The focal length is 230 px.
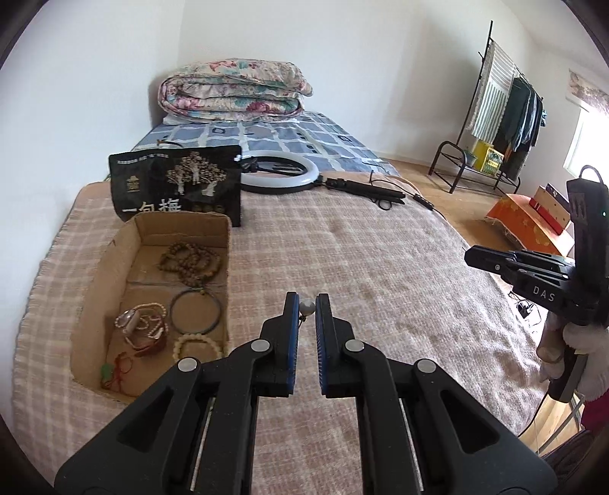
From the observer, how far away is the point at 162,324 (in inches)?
9.17

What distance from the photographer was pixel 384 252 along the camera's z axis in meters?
0.417

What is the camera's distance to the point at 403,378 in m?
0.065

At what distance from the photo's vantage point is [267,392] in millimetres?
66

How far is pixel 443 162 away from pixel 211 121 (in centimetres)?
214.9

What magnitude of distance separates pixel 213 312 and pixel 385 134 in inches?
77.80

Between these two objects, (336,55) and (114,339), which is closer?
(114,339)

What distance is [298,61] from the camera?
4.054 ft

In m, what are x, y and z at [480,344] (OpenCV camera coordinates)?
(0.290, 0.174, 0.280)

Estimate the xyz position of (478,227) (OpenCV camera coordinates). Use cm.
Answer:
(122.2, -8.7, 133.1)

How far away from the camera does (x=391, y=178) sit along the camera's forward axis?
71.2 centimetres

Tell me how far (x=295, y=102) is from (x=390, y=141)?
1154mm

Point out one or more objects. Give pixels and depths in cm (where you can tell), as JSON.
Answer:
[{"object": "black printed bag", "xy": [175, 187], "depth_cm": 32.9}, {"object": "brown bead bracelet", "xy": [190, 263]}, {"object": "clothes rack", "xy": [502, 114]}, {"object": "dark bangle", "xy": [195, 310]}, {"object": "cardboard box", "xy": [114, 267], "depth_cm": 23.8}, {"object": "folded quilt", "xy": [232, 91], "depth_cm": 89.4}]

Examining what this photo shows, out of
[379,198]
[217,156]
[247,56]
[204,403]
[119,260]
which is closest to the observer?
[204,403]

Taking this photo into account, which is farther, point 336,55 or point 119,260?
point 336,55

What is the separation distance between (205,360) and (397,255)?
36.2 centimetres

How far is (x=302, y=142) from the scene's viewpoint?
86.6 centimetres

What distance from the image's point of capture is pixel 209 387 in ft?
0.210
